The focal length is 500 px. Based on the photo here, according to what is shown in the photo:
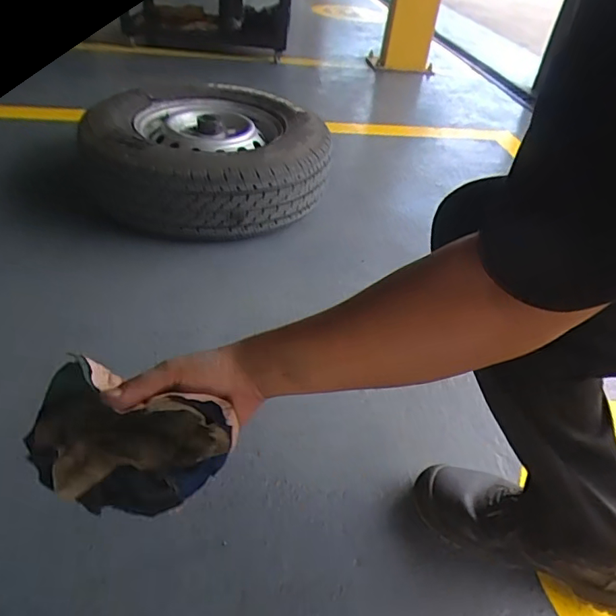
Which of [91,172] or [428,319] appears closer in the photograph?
[428,319]

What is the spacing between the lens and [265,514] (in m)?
0.688

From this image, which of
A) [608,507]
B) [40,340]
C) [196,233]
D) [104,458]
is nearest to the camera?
[104,458]

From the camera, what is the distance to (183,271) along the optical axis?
3.688 feet

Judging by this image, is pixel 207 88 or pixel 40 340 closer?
pixel 40 340

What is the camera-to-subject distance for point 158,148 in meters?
1.137

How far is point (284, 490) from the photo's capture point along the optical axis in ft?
2.370

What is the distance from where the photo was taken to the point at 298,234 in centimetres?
123.9

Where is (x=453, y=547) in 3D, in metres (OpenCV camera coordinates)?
(0.196, 0.323, 0.673)

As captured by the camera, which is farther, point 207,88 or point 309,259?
point 207,88

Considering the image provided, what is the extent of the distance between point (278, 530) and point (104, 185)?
2.773ft

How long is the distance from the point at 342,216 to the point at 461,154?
0.625m

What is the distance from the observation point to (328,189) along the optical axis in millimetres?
1322

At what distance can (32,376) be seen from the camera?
104.1 centimetres

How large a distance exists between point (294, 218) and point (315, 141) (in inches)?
8.08

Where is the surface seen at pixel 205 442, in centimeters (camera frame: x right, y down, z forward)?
(-9.3, 12.3, 45.5)

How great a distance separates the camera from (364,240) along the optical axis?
132.4 cm

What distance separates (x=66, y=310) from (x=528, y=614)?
980 mm

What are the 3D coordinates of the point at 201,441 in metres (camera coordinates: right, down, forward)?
(-0.097, 0.121, 0.455)

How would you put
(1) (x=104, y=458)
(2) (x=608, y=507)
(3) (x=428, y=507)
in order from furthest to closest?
(3) (x=428, y=507) → (2) (x=608, y=507) → (1) (x=104, y=458)

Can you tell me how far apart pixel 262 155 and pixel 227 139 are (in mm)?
196

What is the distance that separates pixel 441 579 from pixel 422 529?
63 millimetres

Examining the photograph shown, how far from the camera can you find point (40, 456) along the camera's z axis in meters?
0.395
